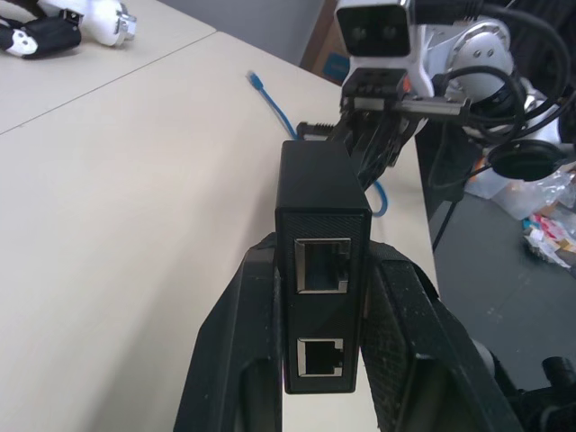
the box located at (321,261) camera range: 7.9 centimetres
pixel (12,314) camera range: 18.4 centimetres
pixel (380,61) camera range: 24.2 centimetres
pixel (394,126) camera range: 23.9 centimetres
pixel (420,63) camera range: 24.0 centimetres
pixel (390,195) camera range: 41.1 centimetres
